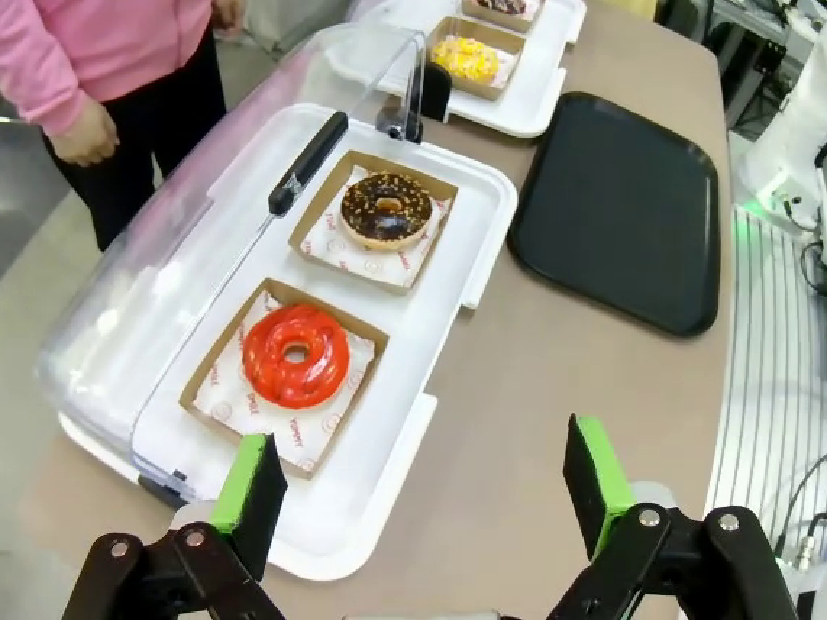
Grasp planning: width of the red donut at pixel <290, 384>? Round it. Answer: 9 cm
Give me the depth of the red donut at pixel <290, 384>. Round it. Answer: 42 cm
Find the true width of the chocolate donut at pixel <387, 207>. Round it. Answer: 9 cm
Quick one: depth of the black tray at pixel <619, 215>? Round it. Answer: 59 cm
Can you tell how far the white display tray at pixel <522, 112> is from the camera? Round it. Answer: 66 cm
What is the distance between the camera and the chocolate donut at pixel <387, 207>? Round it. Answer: 54 cm
